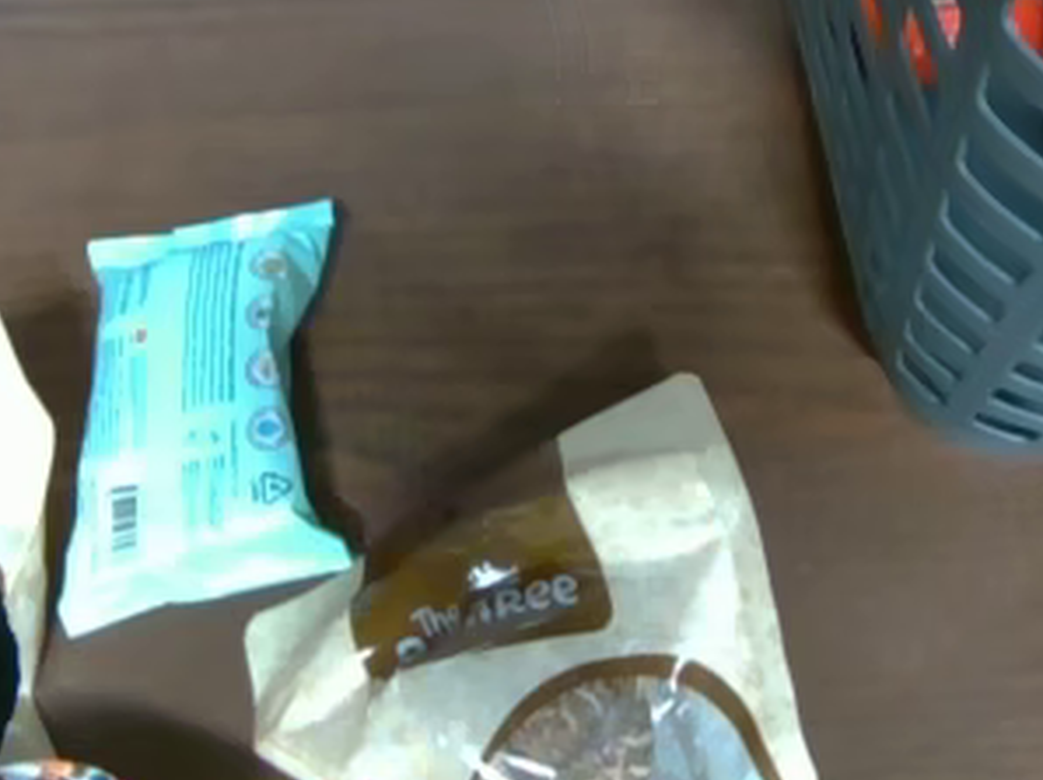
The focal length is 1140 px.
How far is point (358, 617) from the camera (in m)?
0.314
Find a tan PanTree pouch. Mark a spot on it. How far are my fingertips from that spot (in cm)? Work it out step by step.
Where the fingertips would meet: pixel (535, 635), depth ≈ 9.5 cm
Tan PanTree pouch: pixel (526, 697), depth ≈ 28.4 cm
Ahead = object depth − fingertip depth = 28.4 − 9.5 = 18.9 cm
Right of the fingertips ≈ -0.4 cm
Down from the fingertips ≈ 8.3 cm
Total distance = √(ahead² + right² + down²) = √(18.9² + (-0.4)² + 8.3²) = 20.6 cm
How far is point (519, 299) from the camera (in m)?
0.390
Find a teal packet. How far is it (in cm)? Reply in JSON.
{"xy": [201, 529], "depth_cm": 32.6}
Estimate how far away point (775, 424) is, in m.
0.363
